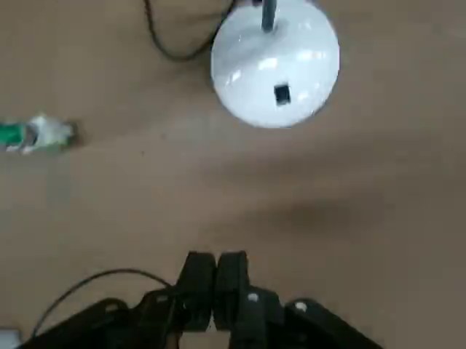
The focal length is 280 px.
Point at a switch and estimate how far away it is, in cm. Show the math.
Pixel: (281, 94)
Opposite edges: (280, 85), (284, 104)
Size in the image = sqrt((284 - 280)^2 + (104 - 85)^2) = 19 px
Physical size: about 2.0 cm
Distance from the camera = focal length * physical size / size in the image = 280 * 2.0 / 19 = 29.5 cm
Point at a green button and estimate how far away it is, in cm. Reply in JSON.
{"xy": [10, 134], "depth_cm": 27.3}
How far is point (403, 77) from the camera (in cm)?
30.2
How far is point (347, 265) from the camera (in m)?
0.345
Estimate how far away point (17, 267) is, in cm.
39.2
